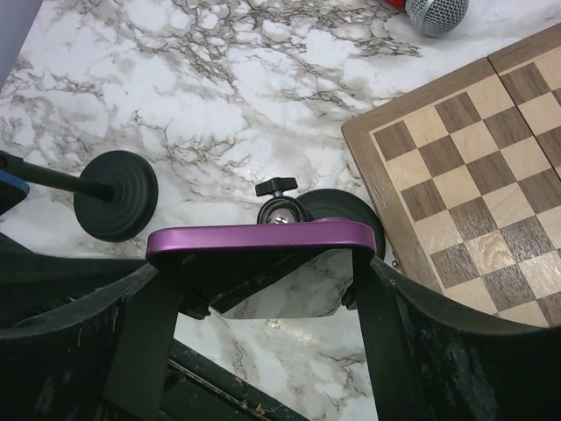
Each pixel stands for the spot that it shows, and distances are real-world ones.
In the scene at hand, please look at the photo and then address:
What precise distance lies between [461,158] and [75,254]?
1.461 ft

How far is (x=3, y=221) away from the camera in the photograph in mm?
466

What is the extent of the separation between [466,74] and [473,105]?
0.031 metres

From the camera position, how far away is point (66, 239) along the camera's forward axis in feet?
1.421

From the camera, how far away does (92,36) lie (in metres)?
0.474

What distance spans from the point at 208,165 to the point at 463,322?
35.6 centimetres

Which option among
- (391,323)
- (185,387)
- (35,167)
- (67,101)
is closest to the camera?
(391,323)

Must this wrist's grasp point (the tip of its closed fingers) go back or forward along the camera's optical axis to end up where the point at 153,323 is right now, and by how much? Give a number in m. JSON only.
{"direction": "back", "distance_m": 0.034}

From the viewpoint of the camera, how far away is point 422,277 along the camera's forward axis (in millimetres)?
297

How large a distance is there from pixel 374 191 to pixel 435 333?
0.261 m

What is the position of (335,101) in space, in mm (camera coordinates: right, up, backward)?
(56, 118, -366)

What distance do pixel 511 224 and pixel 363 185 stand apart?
13.1cm

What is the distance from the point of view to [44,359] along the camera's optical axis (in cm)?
6.4

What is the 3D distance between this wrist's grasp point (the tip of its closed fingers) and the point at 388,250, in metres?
0.209

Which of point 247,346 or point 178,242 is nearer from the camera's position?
point 178,242

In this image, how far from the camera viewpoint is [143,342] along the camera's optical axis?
0.106 meters

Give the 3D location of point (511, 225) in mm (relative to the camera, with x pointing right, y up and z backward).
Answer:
(190, -11, -283)

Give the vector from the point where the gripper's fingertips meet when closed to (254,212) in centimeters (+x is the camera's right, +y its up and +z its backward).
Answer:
(-2.4, 1.9, -22.2)

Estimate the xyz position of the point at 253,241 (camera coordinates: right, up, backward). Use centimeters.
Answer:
(-0.8, -0.8, -9.8)

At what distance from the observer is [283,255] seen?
11.4 centimetres

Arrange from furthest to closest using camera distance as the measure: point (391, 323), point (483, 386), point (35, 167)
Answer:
point (35, 167) > point (391, 323) > point (483, 386)

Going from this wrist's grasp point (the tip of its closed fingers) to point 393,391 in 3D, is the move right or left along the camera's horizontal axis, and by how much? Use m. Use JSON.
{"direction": "right", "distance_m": 0.036}

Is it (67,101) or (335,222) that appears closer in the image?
(335,222)

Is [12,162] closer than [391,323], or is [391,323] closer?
[391,323]

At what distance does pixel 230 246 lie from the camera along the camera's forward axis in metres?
0.098

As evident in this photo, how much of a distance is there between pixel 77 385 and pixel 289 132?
33.0cm

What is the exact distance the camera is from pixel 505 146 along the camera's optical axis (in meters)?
0.293
